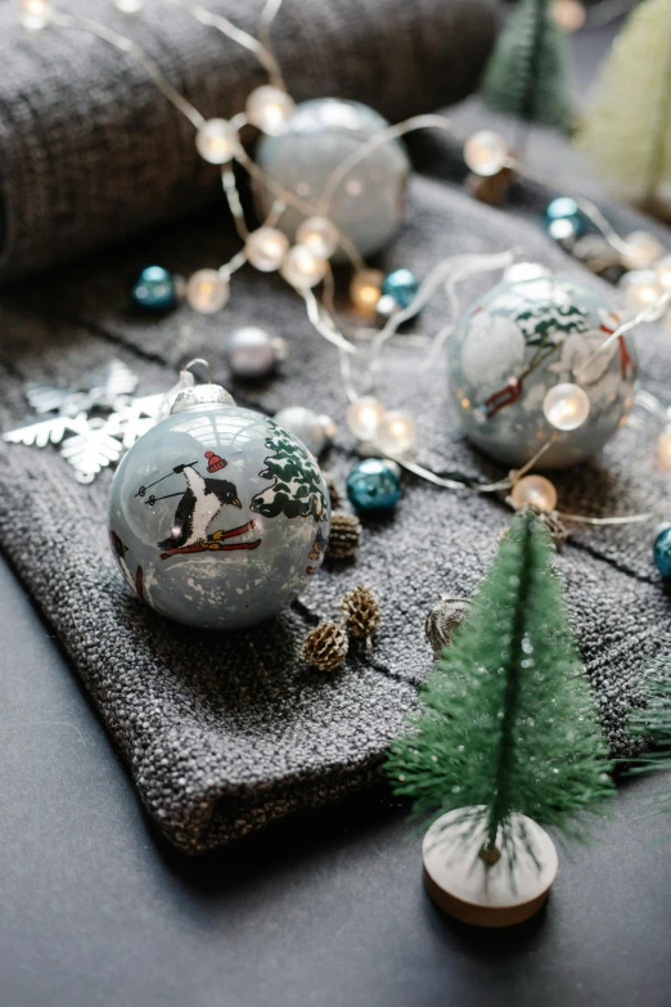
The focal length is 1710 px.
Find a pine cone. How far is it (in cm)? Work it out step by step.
Position in the image: (444, 621)
Endpoints: (433, 655), (456, 598)
Size in the image = sqrt((456 - 433)^2 + (655 - 598)^2) = 61 px
Actual size ≈ 1.8 cm
Distance from the camera = focal length * actual size / size in the image = 1710 * 1.8 / 61 = 50.5 cm
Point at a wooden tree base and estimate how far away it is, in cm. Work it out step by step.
Position in the image: (483, 880)
Endpoints: (424, 859), (550, 886)
Size in the image = sqrt((550 - 424)^2 + (886 - 859)^2) = 129 px
Actual size ≈ 3.5 cm
Distance from the camera = focal length * actual size / size in the image = 1710 * 3.5 / 129 = 46.4 cm
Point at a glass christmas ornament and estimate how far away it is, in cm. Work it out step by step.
Position in the image: (217, 513)
Endpoints: (202, 385), (233, 626)
Size in the image = sqrt((233 - 202)^2 + (626 - 385)^2) = 243 px
Actual size ≈ 7.1 cm
Distance from the camera = focal length * actual size / size in the image = 1710 * 7.1 / 243 = 50.0 cm
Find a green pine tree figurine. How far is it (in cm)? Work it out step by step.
Position in the image: (507, 715)
Endpoints: (495, 924), (530, 511)
Size in the image = sqrt((530 - 495)^2 + (924 - 511)^2) = 414 px
Actual size ≈ 10.8 cm
Distance from the camera = focal length * actual size / size in the image = 1710 * 10.8 / 414 = 44.6 cm
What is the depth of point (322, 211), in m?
0.694
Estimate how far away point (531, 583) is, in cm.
42.6
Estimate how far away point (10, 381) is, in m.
0.647
